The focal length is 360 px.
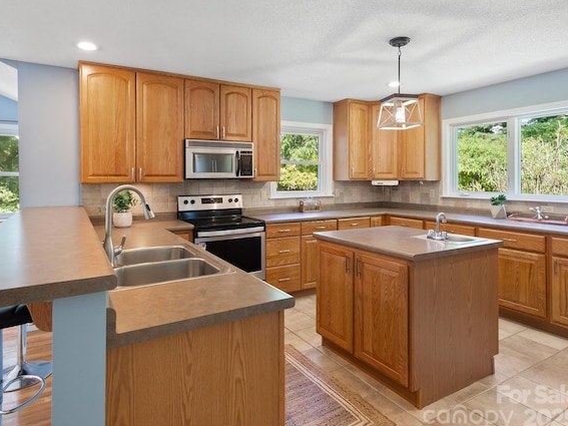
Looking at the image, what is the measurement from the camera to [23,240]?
1354 millimetres

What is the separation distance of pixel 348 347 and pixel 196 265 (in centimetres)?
129

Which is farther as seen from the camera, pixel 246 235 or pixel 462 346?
pixel 246 235

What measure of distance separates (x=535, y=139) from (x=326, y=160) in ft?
7.83

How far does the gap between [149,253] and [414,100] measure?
199cm

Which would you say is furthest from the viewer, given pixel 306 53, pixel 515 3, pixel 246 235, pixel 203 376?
pixel 246 235

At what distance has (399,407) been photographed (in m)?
2.11

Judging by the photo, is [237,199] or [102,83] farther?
[237,199]

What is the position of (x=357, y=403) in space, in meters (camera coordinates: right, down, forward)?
(0.43, 1.11, 2.15)

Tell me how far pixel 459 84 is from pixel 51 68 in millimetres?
4163

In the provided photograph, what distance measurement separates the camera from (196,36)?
8.63 feet

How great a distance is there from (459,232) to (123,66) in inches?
144

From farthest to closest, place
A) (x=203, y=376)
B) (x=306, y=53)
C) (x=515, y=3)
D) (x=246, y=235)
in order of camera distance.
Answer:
(x=246, y=235)
(x=306, y=53)
(x=515, y=3)
(x=203, y=376)

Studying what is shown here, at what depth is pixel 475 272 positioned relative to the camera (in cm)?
231

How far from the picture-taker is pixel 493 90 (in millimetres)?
4081

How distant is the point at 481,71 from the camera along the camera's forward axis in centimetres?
354

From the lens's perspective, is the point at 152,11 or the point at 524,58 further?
the point at 524,58

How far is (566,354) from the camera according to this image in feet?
9.14

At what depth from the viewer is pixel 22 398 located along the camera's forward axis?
86.7 inches

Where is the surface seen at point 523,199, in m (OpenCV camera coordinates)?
(2.58, -0.14, 3.91)

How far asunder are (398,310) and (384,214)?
263 centimetres

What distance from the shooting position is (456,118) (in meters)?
4.46

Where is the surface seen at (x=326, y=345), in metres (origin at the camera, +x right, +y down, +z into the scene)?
(0.33, 1.03, 2.85)
